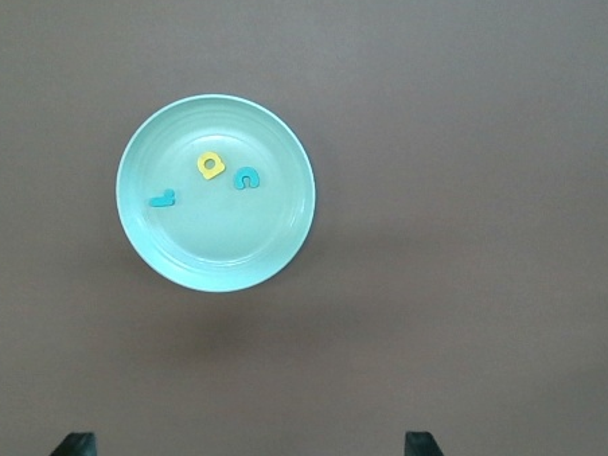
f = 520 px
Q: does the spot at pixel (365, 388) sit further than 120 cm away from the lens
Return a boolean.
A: False
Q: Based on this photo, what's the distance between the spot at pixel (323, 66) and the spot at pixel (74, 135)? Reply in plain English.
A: 26.2 cm or so.
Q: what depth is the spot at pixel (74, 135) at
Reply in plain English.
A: The depth is 52.6 cm.
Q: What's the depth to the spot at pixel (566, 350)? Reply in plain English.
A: Depth: 59.5 cm.
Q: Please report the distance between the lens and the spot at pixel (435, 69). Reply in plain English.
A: Roughly 53.3 cm.
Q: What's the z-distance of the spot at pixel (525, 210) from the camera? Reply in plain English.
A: Its depth is about 56.4 cm.
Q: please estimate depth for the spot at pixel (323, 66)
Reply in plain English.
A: 52.7 cm or so.
